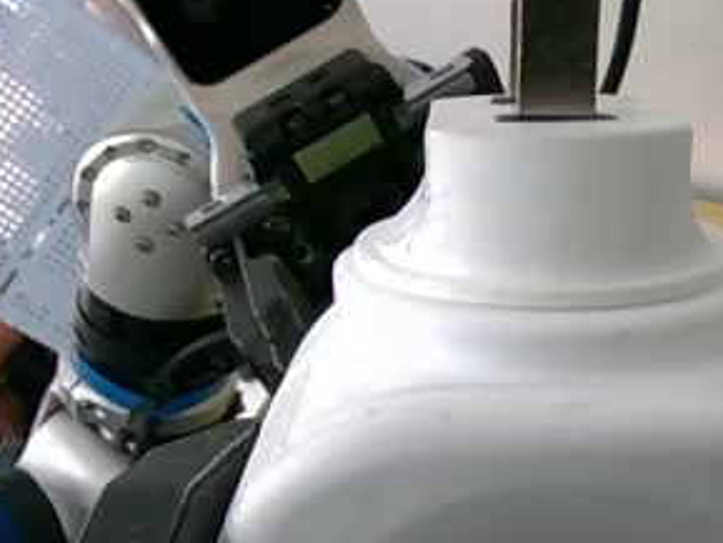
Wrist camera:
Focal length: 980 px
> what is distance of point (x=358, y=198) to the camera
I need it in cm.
It's about 23.0cm away.
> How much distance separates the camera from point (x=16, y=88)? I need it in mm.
Depth: 1127mm.
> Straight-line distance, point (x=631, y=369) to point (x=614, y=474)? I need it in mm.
It comes to 9mm.
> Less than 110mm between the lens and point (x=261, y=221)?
No
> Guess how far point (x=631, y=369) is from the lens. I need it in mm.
Around 71mm.
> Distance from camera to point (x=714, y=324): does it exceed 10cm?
No
